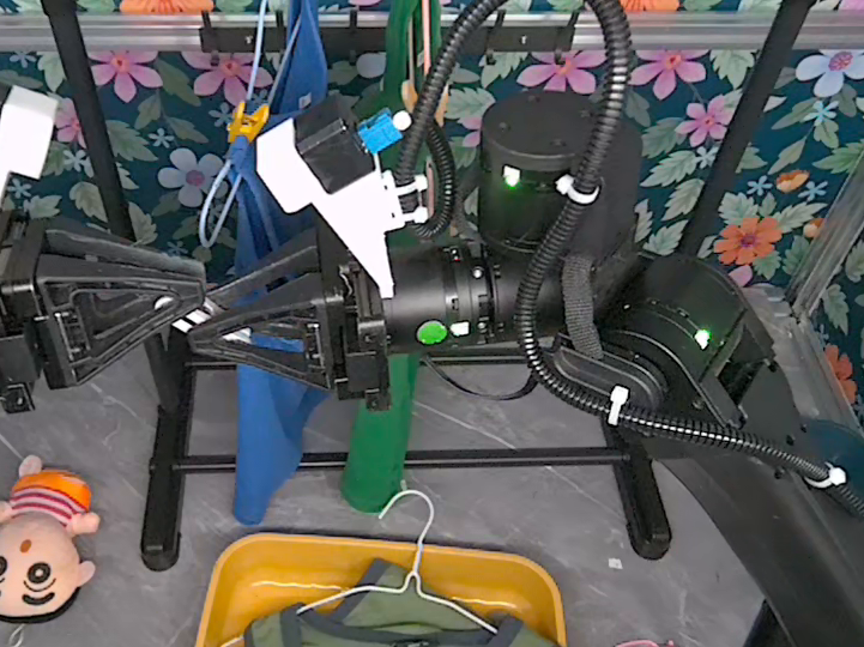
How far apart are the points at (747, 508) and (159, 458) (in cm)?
73.6
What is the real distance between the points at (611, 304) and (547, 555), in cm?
61.6
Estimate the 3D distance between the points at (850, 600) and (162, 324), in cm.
37.1
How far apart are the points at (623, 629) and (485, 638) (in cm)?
18.5
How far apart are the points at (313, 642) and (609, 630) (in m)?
0.318
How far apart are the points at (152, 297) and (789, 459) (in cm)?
31.8
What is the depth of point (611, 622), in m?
0.931
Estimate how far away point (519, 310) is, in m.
0.420
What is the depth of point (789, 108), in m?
1.045
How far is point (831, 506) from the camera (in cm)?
43.1
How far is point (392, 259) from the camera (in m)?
0.443
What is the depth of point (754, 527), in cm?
43.8
